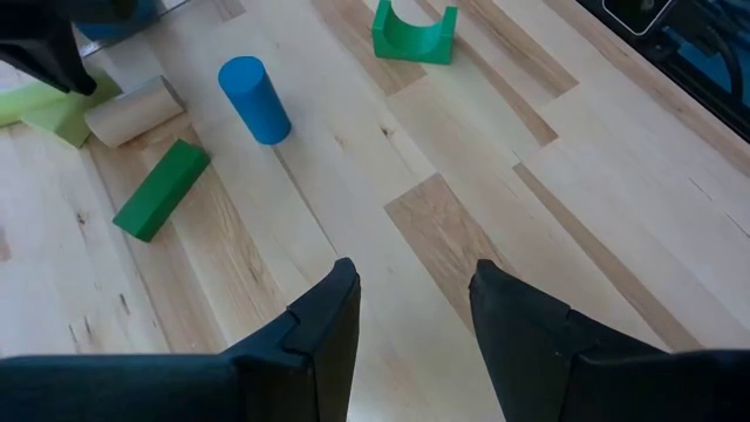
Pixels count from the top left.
> If a scanner swept across the photo starting from its right edge, which would it reach first, the blue cylinder at (246,83) or the light green block at (35,94)?
the blue cylinder
> In the camera image, is it false that the light green block at (35,94) isn't on the blue cylinder at (246,83)'s right?
no
